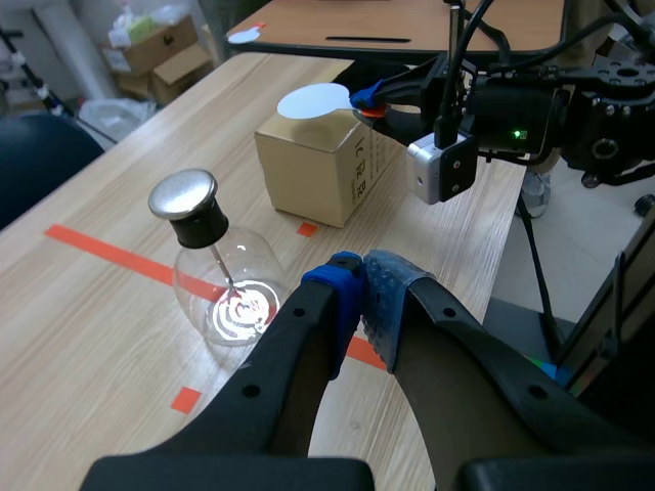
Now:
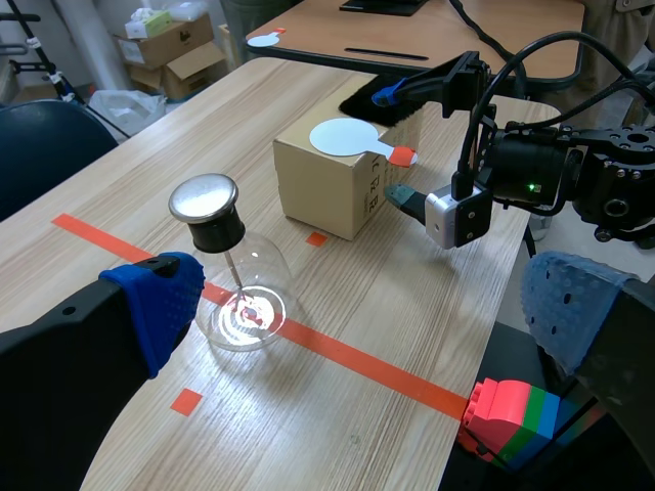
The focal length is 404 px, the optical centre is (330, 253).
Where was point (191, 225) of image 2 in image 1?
[173, 222]
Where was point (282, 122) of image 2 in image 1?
[267, 115]
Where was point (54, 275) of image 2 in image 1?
[49, 285]
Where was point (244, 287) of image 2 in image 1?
[235, 283]
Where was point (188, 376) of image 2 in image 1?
[186, 375]
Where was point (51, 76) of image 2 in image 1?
[38, 90]
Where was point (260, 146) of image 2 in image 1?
[246, 141]
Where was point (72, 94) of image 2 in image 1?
[60, 107]
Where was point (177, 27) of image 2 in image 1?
[160, 31]
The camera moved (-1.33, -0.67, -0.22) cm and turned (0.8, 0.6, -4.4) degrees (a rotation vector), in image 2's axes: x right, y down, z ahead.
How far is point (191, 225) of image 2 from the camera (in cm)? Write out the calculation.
Match in image 1: (173, 222)
Lens distortion: small
Without the rotation = (173, 222) rotated by (-0.8, -0.6, 4.4) degrees = (171, 215)
Disparity in x = 171 - 191 = -20 px
Pixels from centre = 171 - 330 = -159 px
Depth = (focal length * move right - pixels from centre * move ahead) / disparity = (404 * (-1.33) - (-159) * (-0.22)) / (-20) = (-537.32 - 34.98) / (-20) = -572.3 / (-20) = 28.6 cm
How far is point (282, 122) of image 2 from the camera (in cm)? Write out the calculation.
Match in image 1: (267, 115)
Lens distortion: small
Without the rotation = (267, 115) rotated by (-0.8, -0.6, 4.4) degrees = (274, 116)
Disparity in x = 274 - 282 = -8 px, too small to triangulate
Depth by eye: about 63.9 cm
